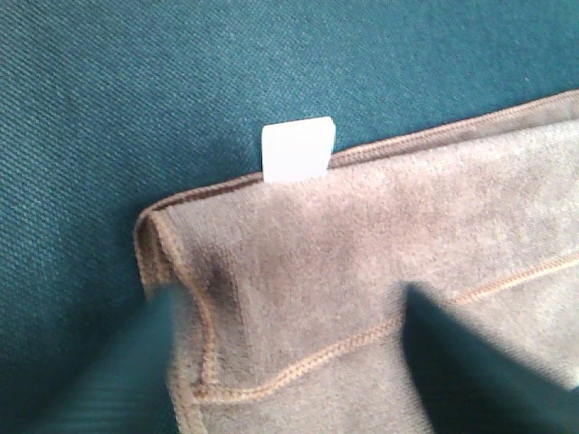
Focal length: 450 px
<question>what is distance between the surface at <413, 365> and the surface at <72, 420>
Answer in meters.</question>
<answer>0.071</answer>
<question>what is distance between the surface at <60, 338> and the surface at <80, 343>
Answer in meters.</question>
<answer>0.006</answer>
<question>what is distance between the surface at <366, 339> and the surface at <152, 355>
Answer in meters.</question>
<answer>0.112</answer>
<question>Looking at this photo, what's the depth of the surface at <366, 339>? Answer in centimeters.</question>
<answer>18.2</answer>
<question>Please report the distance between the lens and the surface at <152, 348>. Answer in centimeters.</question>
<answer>9.0</answer>
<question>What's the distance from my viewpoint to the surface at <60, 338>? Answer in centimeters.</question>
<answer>14.6</answer>
